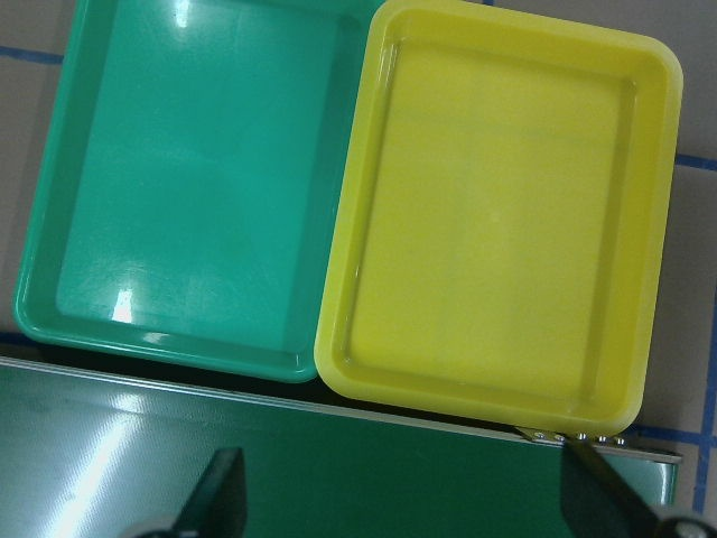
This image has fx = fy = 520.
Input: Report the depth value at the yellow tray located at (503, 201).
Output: 44.3 cm
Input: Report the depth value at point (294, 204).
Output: 43.8 cm
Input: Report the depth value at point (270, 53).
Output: 44.5 cm
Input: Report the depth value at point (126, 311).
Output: 42.8 cm
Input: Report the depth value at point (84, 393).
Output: 35.9 cm
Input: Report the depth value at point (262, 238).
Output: 43.5 cm
